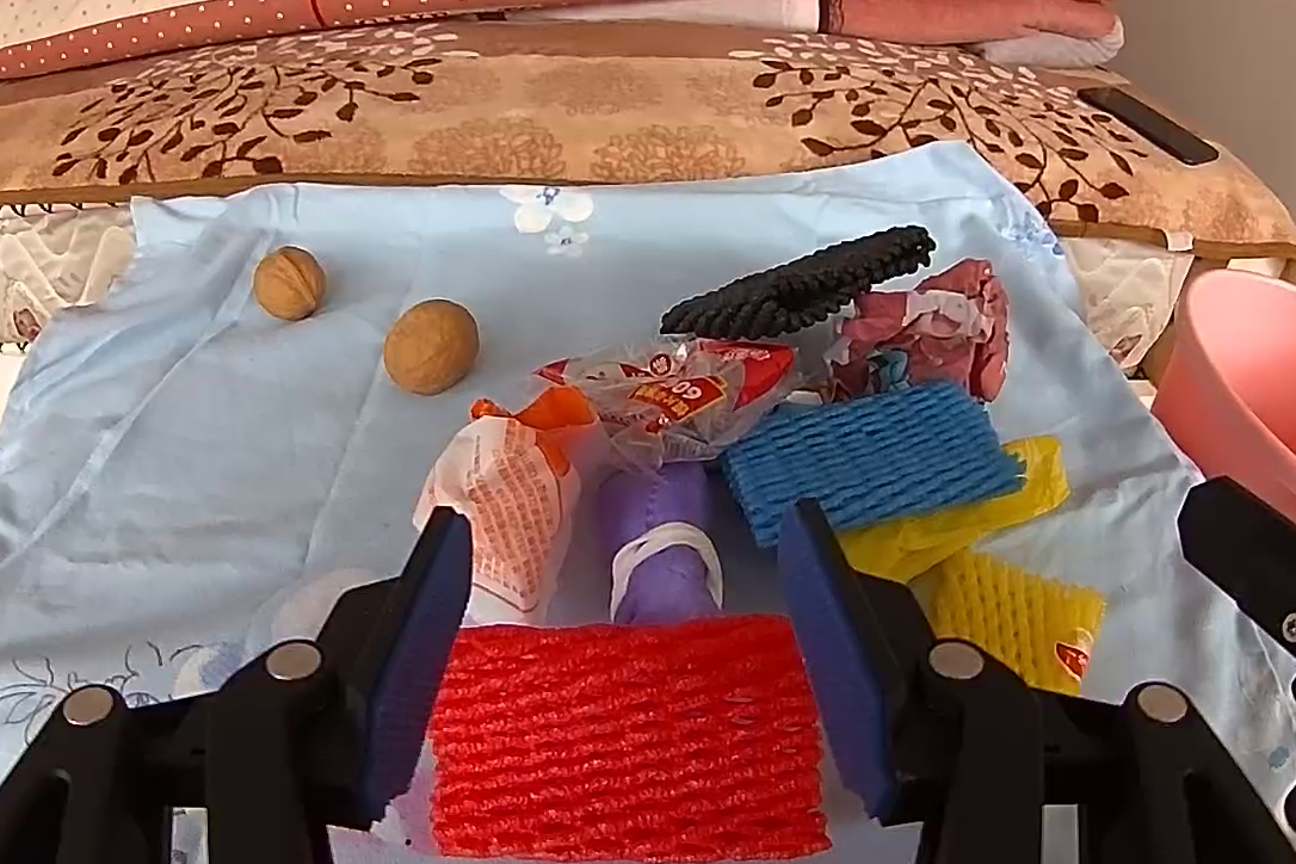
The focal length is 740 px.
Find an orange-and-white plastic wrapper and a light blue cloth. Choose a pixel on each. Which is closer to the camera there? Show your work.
Orange-and-white plastic wrapper: at (512, 473), depth ≈ 18.3 cm
Light blue cloth: at (201, 468), depth ≈ 24.1 cm
Comparison: 18.3 < 24.1
Closer to the camera: orange-and-white plastic wrapper
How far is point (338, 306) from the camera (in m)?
0.33
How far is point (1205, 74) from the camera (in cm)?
128.3
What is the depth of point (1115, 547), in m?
0.22
